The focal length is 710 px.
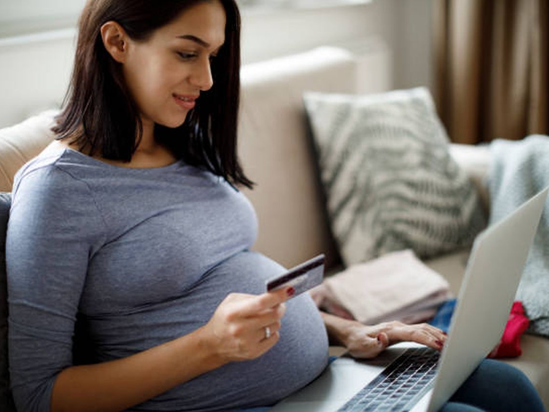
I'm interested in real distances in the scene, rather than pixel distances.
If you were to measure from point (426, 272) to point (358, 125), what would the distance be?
455 mm

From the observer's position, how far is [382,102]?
200cm

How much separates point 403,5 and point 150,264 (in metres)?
2.47

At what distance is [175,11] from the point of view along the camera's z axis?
110cm

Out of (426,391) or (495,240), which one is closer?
(495,240)

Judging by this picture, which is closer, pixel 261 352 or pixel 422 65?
pixel 261 352

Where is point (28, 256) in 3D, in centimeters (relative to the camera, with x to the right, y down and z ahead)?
(-35, 7, 100)

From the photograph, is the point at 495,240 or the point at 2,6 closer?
the point at 495,240

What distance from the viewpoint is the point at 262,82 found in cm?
183

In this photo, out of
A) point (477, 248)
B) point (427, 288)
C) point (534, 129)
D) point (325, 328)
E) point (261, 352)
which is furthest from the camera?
point (534, 129)

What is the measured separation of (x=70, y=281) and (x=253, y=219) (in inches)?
16.6

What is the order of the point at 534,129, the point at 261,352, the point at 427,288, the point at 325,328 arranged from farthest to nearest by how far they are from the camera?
the point at 534,129 → the point at 427,288 → the point at 325,328 → the point at 261,352

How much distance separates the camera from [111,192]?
1.09 m

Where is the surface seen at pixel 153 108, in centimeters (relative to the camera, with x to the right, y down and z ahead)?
(-20, -16, 117)

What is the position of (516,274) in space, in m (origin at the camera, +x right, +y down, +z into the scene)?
(0.37, 0.10, 1.09)

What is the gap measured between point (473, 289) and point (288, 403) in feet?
1.31

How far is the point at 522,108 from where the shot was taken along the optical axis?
2.83 m

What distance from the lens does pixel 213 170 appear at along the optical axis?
4.42 ft

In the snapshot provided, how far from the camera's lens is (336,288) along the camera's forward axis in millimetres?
1631

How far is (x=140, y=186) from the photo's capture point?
1146 millimetres

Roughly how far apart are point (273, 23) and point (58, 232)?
64.7 inches

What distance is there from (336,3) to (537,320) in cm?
164

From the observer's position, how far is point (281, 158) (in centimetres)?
182
